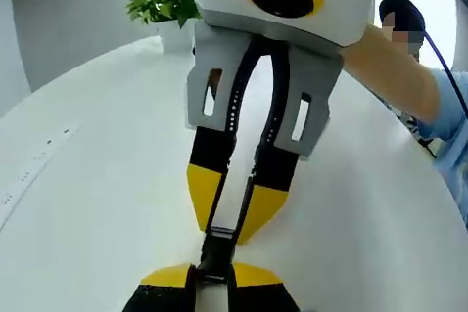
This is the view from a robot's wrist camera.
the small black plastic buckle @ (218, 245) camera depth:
0.13 m
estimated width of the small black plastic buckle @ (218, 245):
0.02 m
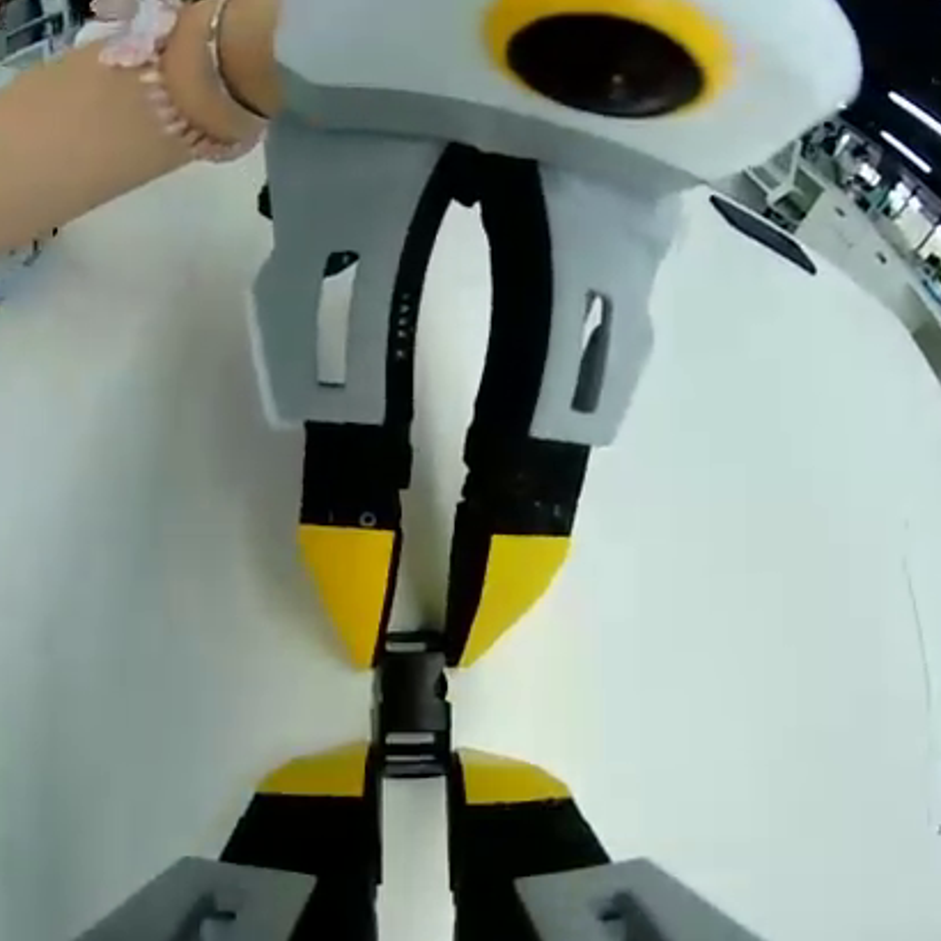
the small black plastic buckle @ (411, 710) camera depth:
0.13 m
